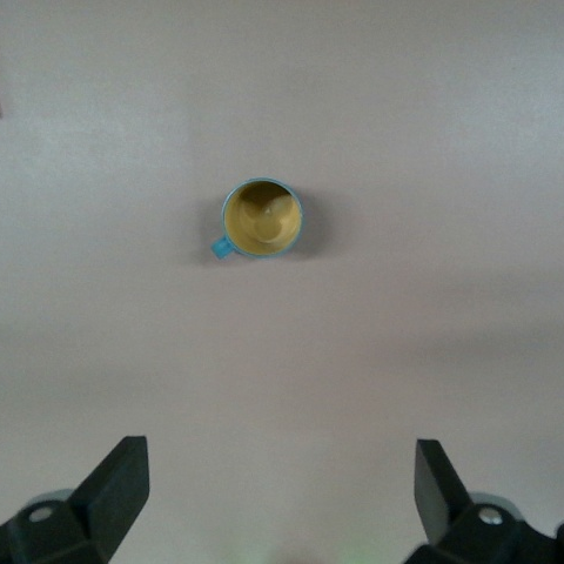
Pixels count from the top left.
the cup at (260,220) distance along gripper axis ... 40.3cm
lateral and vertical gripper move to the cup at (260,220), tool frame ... 5.4cm to the left, 9.1cm up
